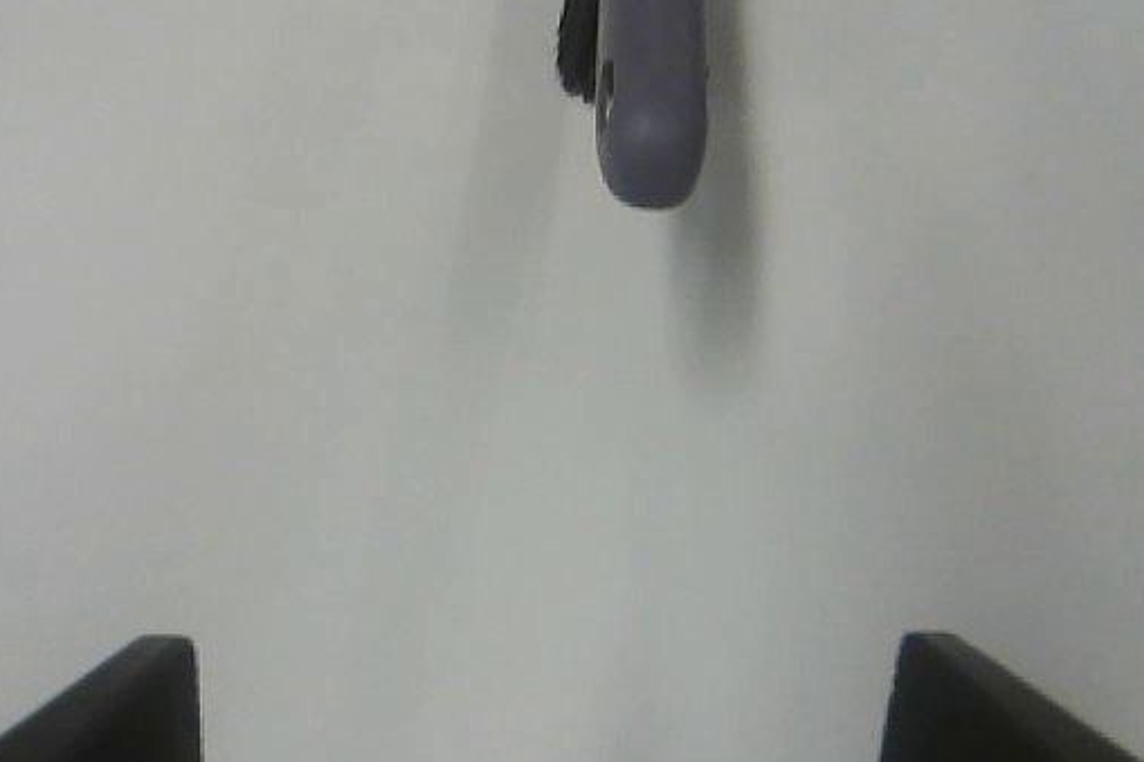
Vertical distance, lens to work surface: 34 cm.
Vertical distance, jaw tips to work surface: 22 cm.
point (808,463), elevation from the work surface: 0 cm.
